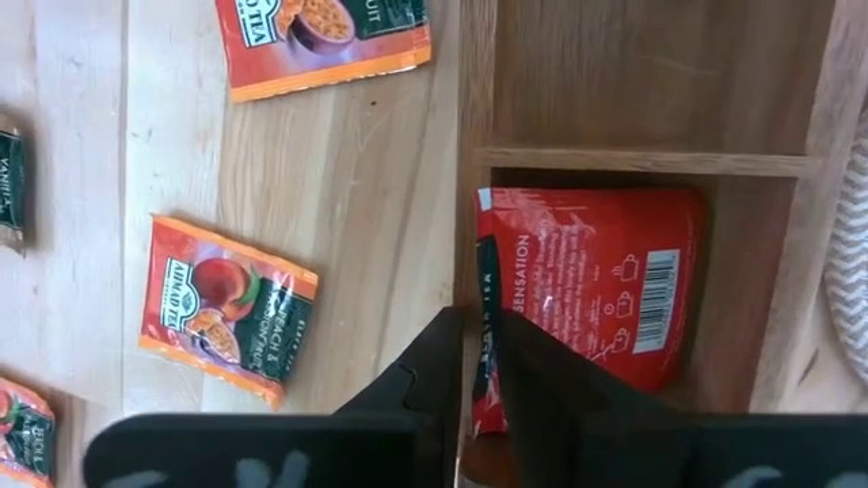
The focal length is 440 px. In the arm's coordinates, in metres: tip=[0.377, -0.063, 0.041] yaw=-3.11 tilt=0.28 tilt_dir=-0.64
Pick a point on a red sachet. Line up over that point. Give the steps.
Red sachet: pixel (597, 293)
Spot straight below the gripper: (495, 272)
Gap right in the picture ≈ 0.029 m
Gap up in the picture ≈ 0.005 m, after correcting for the viewing angle (in raw pixels, the point is below the landing spot)
Picture right, in the arm's axes = (cos(yaw), sin(yaw)) = (cos(-3.11), sin(-3.11)) = (-1.000, -0.032)
Picture up, in the arm's axes = (-sin(yaw), cos(yaw)) = (0.032, -1.000)
Move = gap right × picture right + gap up × picture up = 0.029 × (-1.000, -0.032) + 0.005 × (0.032, -1.000) = (-0.029, -0.006) m
New position = tip + move = (0.377, -0.063) + (-0.029, -0.006) = (0.348, -0.069) m
Length of the move = √((-0.029)² + (-0.006)²) = 0.030 m
Lined up already (within 0.02 m)? 0.030 ≥ 0.02, so no
